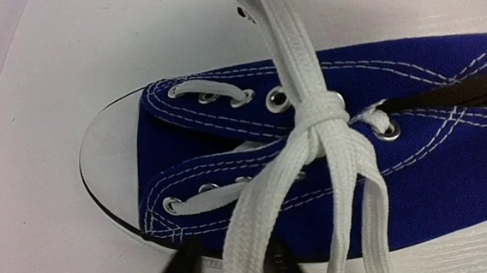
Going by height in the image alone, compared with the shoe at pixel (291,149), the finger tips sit lower.
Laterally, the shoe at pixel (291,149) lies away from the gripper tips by 1.3 cm right.
